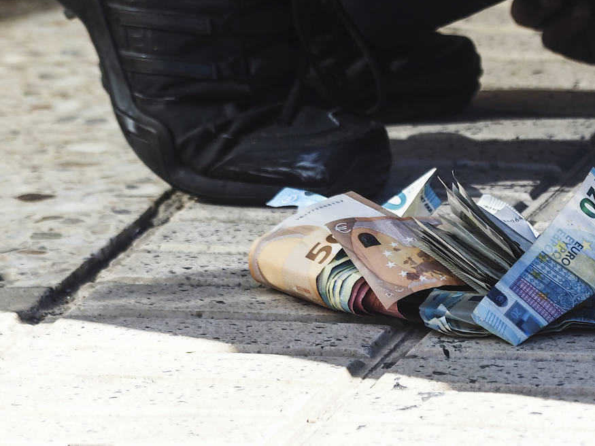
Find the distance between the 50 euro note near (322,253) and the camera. The 50 euro note near (322,253) sits about 91.5 centimetres away.
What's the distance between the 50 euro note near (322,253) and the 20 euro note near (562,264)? 13.4 centimetres or so.
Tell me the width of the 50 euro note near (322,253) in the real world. Roughly 7.2 centimetres.
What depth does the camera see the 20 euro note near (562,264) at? Roughly 86.1 centimetres.
